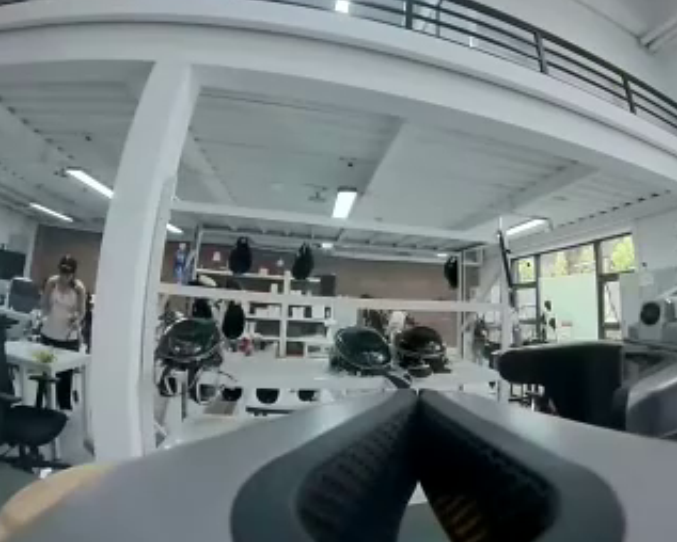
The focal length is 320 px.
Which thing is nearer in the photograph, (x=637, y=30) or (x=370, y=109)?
(x=370, y=109)

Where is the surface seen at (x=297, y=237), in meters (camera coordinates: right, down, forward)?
(-0.299, -0.238, 2.395)

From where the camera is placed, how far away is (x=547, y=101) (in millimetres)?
1839

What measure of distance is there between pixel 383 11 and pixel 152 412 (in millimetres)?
3039

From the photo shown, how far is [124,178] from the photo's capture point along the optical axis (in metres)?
1.528

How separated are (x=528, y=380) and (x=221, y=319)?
2226 mm

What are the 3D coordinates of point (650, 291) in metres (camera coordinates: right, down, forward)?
(3.873, 0.380, 2.933)

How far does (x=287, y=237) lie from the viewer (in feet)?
7.702

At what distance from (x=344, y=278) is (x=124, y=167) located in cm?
508.7

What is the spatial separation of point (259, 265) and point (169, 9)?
5.394 metres

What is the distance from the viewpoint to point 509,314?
180.1 cm

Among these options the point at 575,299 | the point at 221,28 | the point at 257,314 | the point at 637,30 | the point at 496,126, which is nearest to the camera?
the point at 221,28

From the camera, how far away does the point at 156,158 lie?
1554 mm

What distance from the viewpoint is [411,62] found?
174.9cm

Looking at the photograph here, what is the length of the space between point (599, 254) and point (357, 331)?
5.002 m

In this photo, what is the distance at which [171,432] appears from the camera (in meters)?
1.822

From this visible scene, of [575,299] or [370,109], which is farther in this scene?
[575,299]

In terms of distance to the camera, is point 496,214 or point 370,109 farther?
point 496,214

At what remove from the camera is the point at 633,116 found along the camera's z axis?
187.4 cm

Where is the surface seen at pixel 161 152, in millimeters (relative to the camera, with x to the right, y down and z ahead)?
(-931, -579, 1565)

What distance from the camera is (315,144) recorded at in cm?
296.9

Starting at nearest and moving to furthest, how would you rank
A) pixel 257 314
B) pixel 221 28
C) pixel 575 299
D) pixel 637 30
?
pixel 221 28 < pixel 637 30 < pixel 575 299 < pixel 257 314

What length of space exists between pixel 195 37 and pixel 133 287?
1421 mm
